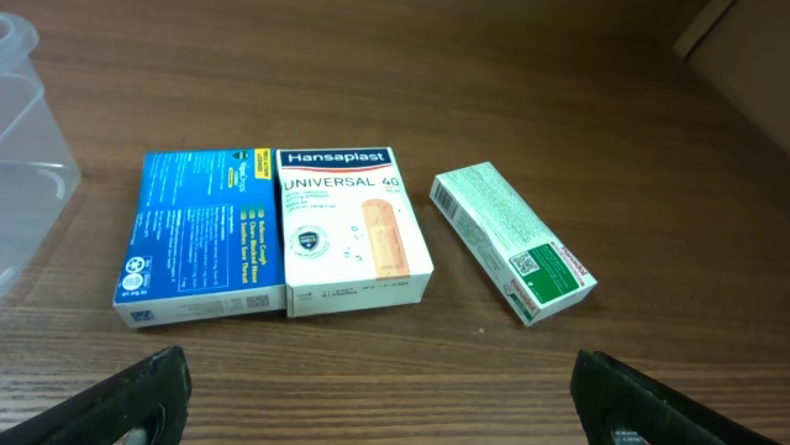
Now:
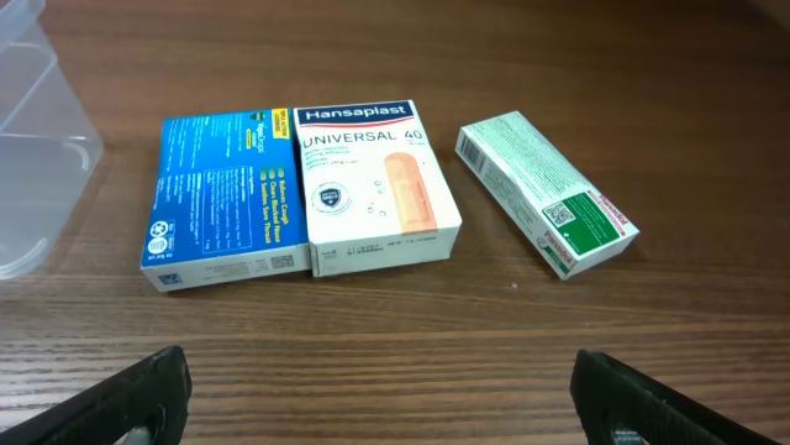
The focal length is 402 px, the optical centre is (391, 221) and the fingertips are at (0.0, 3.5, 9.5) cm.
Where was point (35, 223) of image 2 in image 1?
[6, 250]
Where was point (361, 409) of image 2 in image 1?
out of view
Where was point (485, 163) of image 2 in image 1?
[457, 211]
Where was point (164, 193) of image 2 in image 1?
[143, 228]
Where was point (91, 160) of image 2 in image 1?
[67, 188]
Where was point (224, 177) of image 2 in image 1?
[204, 215]
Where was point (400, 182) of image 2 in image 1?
[376, 228]
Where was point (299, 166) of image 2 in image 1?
[279, 207]
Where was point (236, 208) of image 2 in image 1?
[215, 247]
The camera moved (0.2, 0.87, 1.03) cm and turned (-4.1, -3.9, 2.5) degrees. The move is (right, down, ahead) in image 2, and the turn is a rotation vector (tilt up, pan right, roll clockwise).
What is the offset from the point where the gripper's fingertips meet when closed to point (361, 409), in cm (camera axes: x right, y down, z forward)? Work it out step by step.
In image 1: out of view, so can't triangulate
Depth by eye ≈ 19.0 cm
Right of the camera = (x − centre x) × depth / focal length = (361 − 391) × 19.0 / 402 = -1.4 cm
Down from the camera = (y − centre y) × depth / focal length = (409 − 221) × 19.0 / 402 = 8.9 cm
Offset = (right, down, depth) − fingertips = (-1.4, 8.9, 19.0) − (0.0, 3.5, 9.5) = (-1.4, 5.4, 9.5) cm
Would closing now pinch that exact spot? no
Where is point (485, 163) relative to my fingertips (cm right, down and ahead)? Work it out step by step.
In image 1: (457, 211)
Lens distortion: small
Corrected for the turn = (457, 211) rotated by (4.1, 3.9, -2.5) degrees = (485, 178)
Parallax in y = 178 − 163 = 15 px
Pixels from centre = 178 − 221 = -43 px
Depth = (focal length × move down − pixels from centre × move ahead) / parallax = (402 × 0.87 − (-43) × 1.03) / 15 = (349.74 − (-44.29)) / 15 = 394.03 / 15 = 26.3 cm
Right of the camera = (x − centre x) × depth / focal length = (485 − 391) × 26.3 / 402 = 6.1 cm
Down from the camera = (y − centre y) × depth / focal length = (163 − 221) × 26.3 / 402 = -3.8 cm
Offset = (right, down, depth) − fingertips = (6.1, -3.8, 26.3) − (0.0, 3.5, 9.5) = (6.1, -7.3, 16.8) cm
Would closing now pinch that exact spot? no
